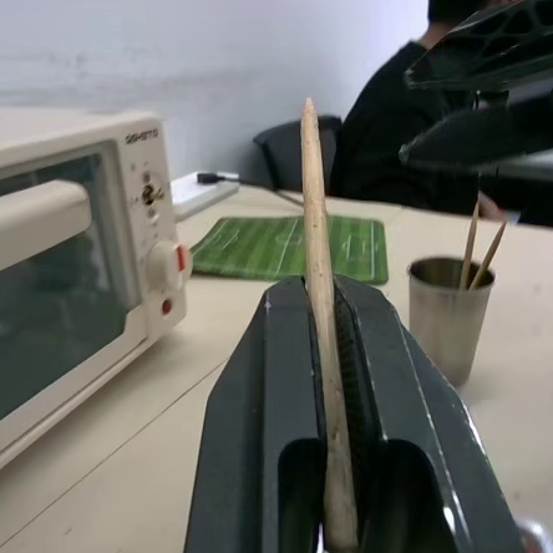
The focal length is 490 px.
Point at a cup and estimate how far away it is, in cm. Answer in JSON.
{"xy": [450, 318], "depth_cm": 34.2}
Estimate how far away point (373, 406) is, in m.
0.062
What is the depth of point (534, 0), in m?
0.150
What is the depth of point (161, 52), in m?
0.769
